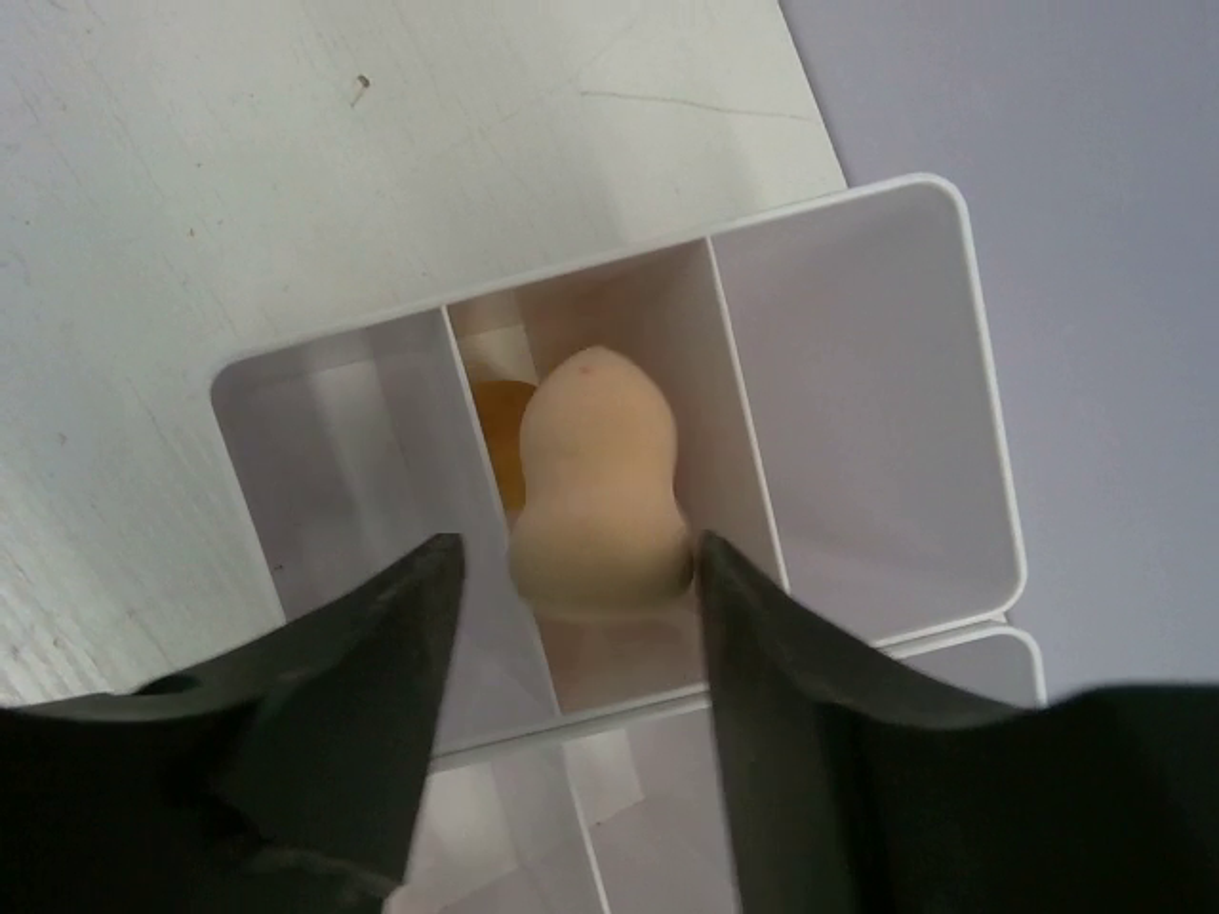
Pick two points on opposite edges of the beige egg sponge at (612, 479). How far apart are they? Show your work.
Real size: about 3.2 cm
Opposite edges: (524, 479), (673, 479)
Apparent size = 673 - 524 = 149 px
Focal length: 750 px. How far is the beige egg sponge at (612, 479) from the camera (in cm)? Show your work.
Distance from the camera = focal length * real size / apparent size = 750 * 3.2 / 149 = 16.1 cm
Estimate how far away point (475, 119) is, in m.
0.24
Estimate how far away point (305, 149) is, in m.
0.22
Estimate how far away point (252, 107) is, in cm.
21.2
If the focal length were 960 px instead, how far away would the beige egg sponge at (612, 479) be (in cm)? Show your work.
Distance from the camera = focal length * real size / apparent size = 960 * 3.2 / 149 = 20.6 cm
